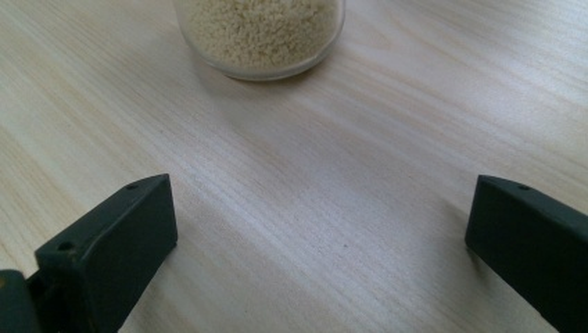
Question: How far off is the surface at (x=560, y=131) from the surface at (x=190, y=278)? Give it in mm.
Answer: 139

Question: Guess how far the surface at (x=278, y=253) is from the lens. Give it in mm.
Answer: 88

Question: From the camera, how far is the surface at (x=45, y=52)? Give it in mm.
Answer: 127

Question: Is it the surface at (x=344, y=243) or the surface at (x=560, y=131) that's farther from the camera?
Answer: surface at (x=560, y=131)

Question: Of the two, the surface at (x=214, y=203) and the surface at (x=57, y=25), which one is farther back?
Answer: surface at (x=57, y=25)

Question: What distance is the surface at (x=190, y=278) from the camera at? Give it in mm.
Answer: 85

